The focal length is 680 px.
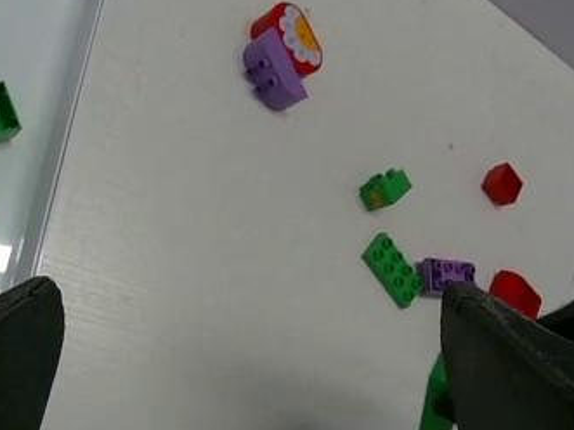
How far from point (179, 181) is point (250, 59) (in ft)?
0.411

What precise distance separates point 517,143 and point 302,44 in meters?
0.337

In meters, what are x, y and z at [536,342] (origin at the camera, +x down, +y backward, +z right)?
(0.020, -0.105, 0.038)

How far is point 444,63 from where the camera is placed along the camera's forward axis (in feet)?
2.390

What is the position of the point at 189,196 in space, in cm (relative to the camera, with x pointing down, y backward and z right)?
(-1.4, -50.6, -7.2)

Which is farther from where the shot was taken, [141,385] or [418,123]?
[418,123]

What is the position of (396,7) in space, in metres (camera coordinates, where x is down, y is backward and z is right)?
(-0.212, -0.700, 0.112)

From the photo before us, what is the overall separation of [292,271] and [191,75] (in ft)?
0.570

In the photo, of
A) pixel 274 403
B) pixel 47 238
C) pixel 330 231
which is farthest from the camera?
pixel 330 231

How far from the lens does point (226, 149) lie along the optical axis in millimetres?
535

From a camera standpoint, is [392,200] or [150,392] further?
[392,200]

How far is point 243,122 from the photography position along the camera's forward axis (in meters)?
0.550

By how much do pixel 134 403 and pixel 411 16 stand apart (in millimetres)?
482

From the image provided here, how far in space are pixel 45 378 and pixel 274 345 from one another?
39.2 centimetres

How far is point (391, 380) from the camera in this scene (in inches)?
23.14

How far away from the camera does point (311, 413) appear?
0.530 metres

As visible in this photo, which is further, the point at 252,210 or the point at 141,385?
the point at 252,210

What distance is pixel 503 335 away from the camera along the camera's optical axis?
10.9 cm

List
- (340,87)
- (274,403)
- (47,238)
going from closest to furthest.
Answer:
(47,238) → (274,403) → (340,87)

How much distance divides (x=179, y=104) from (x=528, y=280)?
1.425ft

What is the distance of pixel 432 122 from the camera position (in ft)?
2.281

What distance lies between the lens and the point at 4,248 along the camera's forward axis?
0.415 meters

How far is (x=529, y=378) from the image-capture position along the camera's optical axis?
0.321 ft
